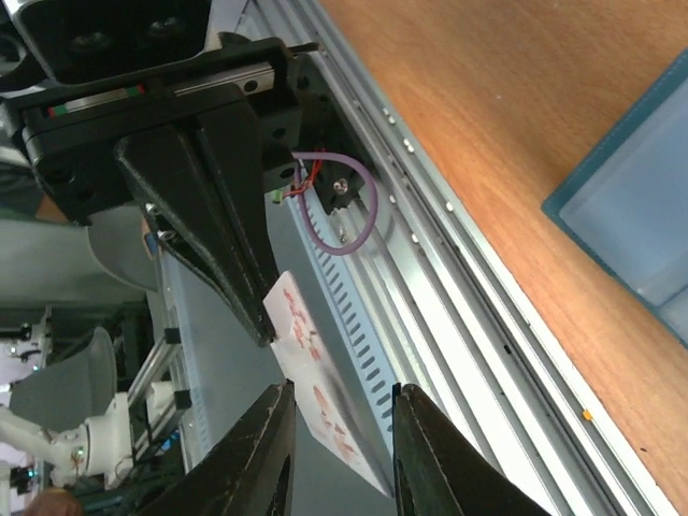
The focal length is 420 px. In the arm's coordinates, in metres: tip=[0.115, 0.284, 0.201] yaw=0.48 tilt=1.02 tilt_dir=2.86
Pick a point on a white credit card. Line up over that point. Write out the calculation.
White credit card: at (324, 400)
Going straight down, the gripper lands at: (631, 362)
Offset right in the picture ≈ -0.018 m
Offset up in the picture ≈ -0.003 m
Picture right, in the arm's axes = (cos(yaw), sin(yaw)) = (cos(0.48), sin(0.48)) = (0.887, 0.462)
Picture up, in the arm's axes = (-sin(yaw), cos(yaw)) = (-0.462, 0.887)
Move = offset right × picture right + offset up × picture up = -0.018 × (0.887, 0.462) + (-0.003) × (-0.462, 0.887) = (-0.015, -0.011) m
Goal = tip + move = (0.115, 0.284) + (-0.015, -0.011) = (0.100, 0.273) m
Length of the move = √((-0.015)² + (-0.011)²) = 0.019 m
Lined up to begin with (within 0.02 m)? 0.019 < 0.02, so yes
